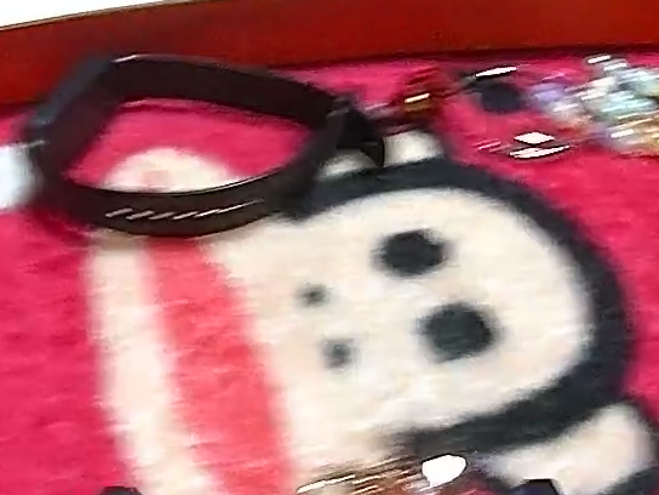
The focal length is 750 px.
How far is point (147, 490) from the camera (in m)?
0.148
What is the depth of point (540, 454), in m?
0.157
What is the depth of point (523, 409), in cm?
16.5
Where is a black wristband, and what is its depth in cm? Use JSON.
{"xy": [73, 117], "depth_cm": 20.1}
